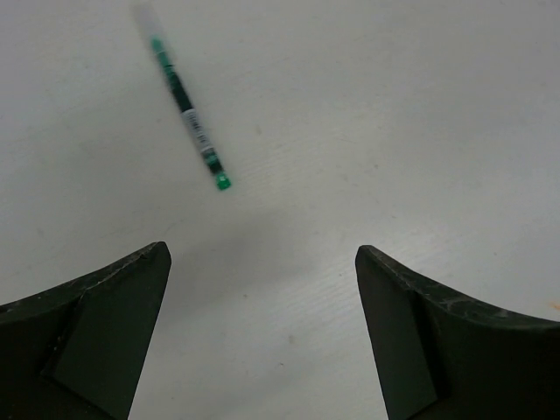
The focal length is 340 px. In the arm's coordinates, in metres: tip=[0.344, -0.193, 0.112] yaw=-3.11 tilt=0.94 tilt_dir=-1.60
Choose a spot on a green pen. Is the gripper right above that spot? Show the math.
Green pen: at (146, 19)
Spot straight below the gripper: (256, 243)
Error right in the picture ~ -0.077 m
Error up in the picture ~ 0.159 m
Picture right, in the arm's axes = (cos(yaw), sin(yaw)) = (cos(-3.11), sin(-3.11)) = (-1.000, -0.032)
Picture up, in the arm's axes = (-sin(yaw), cos(yaw)) = (0.032, -1.000)
Move = error right * picture right + error up * picture up = -0.077 * (-1.000, -0.032) + 0.159 * (0.032, -1.000) = (0.082, -0.157) m
Goal = tip + move = (0.344, -0.193) + (0.082, -0.157) = (0.426, -0.350) m
Distance to move = sqrt(0.082**2 + (-0.157)**2) = 0.177 m
Lined up (within 0.02 m)? 0.177 >= 0.02, so no
